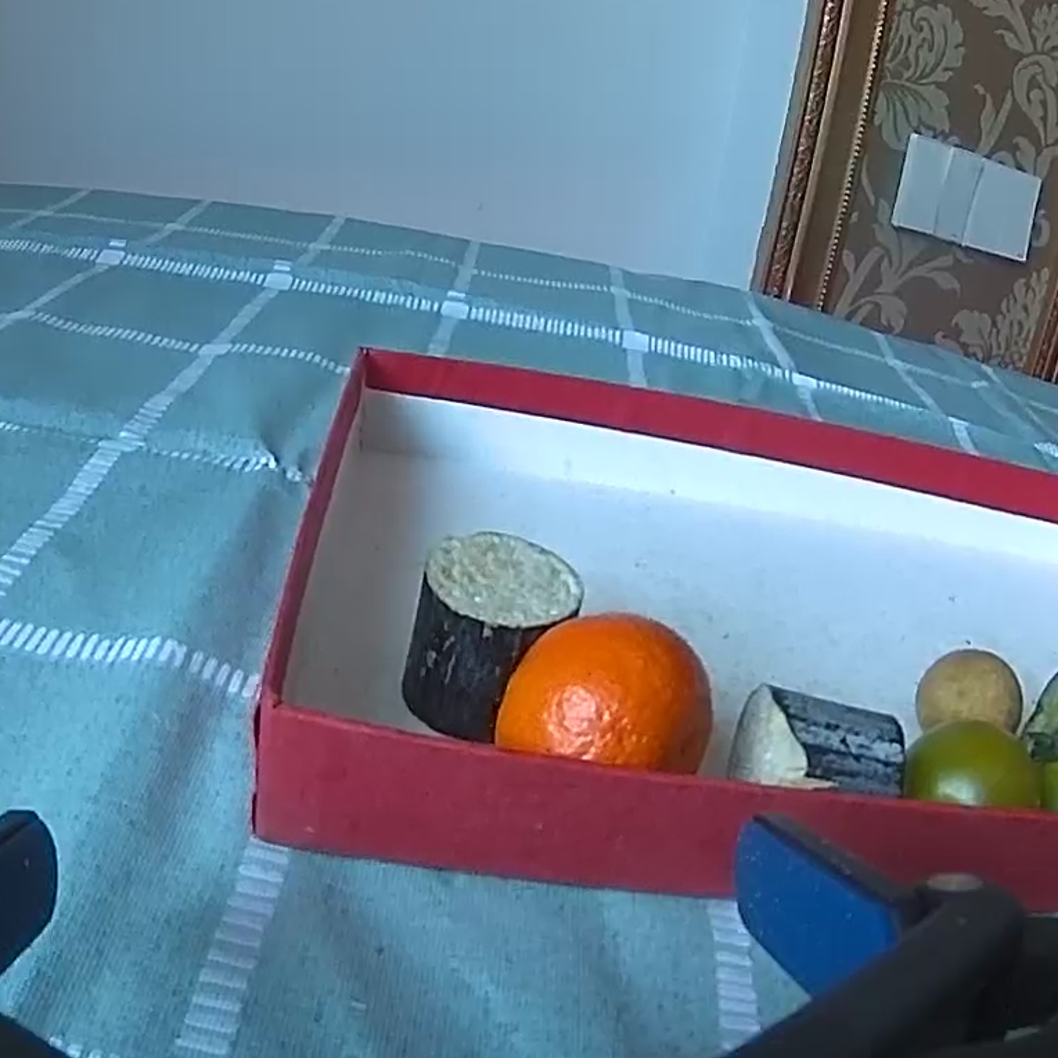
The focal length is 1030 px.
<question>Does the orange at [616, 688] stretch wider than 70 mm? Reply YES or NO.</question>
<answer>NO.</answer>
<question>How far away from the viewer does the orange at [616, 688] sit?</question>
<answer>174 mm.</answer>
